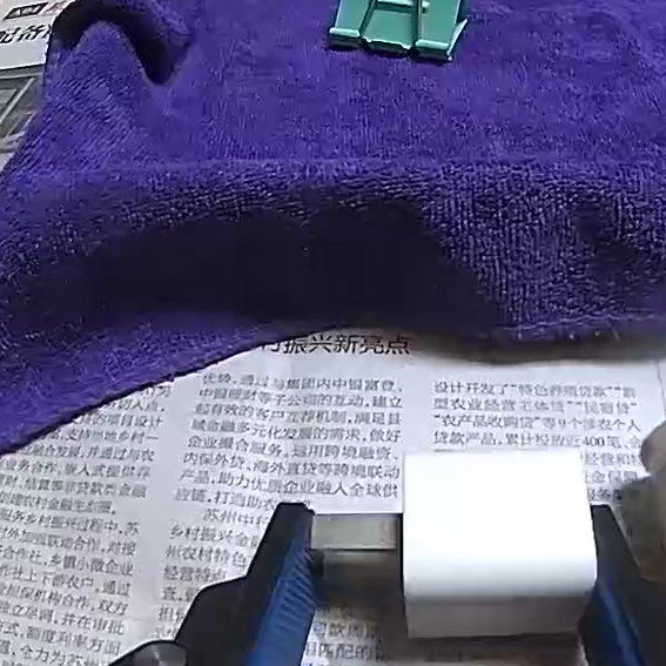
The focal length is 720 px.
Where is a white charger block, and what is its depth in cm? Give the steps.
Pixel: (496, 529)
Endpoints: (402, 544), (593, 544)
Apparent size = 593 − 402 = 191 px
True size ≈ 2.8 cm
Distance from the camera = focal length × true size / apparent size = 720 × 2.8 / 191 = 10.6 cm
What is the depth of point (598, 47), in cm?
23.6
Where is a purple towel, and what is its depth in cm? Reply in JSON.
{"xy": [215, 183], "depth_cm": 13.4}
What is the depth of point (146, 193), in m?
0.133
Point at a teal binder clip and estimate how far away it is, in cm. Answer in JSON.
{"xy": [391, 14], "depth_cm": 22.2}
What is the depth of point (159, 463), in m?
0.136
